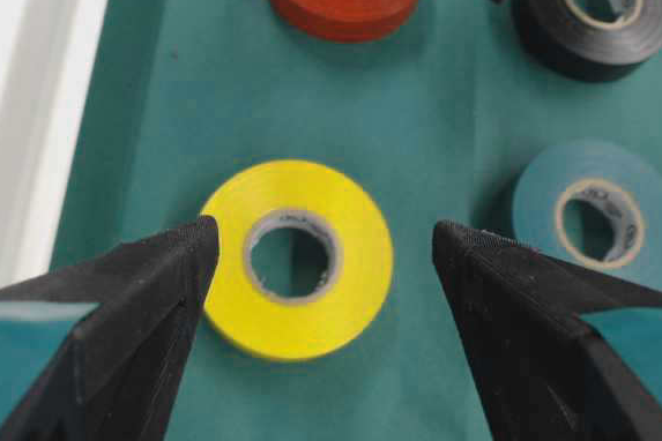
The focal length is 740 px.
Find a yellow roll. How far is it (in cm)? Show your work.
Position in the image: (283, 193)
Edge pixels: (294, 161), (301, 360)
Size in the image = √((301 - 294)² + (360 - 161)²) = 199 px
Physical size ≈ 7.3 cm
Distance = focal length · physical size / size in the image = 740 · 7.3 / 199 = 27.1 cm
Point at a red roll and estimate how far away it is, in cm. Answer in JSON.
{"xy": [347, 8], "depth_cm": 30.1}
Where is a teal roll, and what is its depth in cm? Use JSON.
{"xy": [596, 172], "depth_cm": 29.3}
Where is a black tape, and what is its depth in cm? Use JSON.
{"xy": [586, 53], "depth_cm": 30.9}
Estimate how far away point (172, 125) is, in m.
0.295
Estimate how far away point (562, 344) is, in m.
0.098
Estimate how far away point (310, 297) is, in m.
0.264
